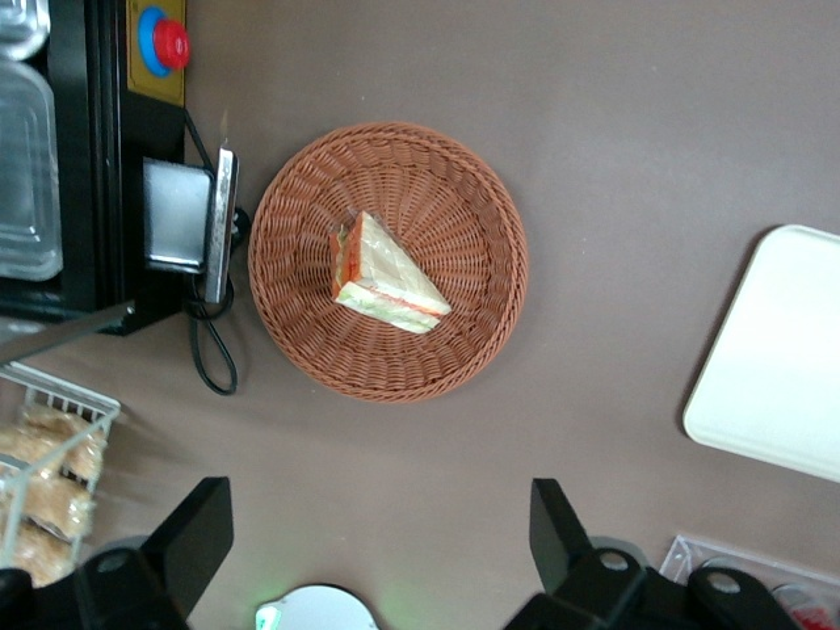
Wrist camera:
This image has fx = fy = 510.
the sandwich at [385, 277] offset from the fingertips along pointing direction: 13 inches
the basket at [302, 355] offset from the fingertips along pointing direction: 16 inches
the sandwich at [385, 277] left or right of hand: left
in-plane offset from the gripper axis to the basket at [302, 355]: left by 5 inches / down by 2 inches
